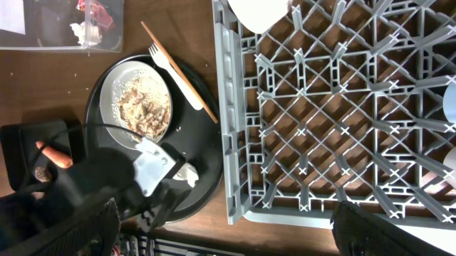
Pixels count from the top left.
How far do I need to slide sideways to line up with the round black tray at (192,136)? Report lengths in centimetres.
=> My estimate is 7 centimetres left.
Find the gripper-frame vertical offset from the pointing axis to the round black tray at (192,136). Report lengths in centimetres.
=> Shift 14 centimetres down.
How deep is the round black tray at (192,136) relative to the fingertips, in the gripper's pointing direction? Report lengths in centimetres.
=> Looks like 34 centimetres.
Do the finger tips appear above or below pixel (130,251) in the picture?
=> In the picture, the finger tips are above pixel (130,251).
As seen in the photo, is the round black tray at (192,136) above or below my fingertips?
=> In the photo, the round black tray at (192,136) is above the fingertips.
